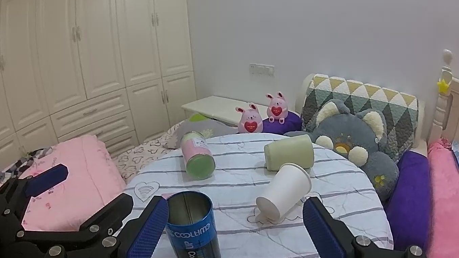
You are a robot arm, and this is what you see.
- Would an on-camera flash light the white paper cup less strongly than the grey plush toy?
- No.
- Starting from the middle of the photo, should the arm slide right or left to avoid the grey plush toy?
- Left.
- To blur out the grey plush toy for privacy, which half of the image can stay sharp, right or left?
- Left.
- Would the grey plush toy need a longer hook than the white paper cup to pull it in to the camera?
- Yes.
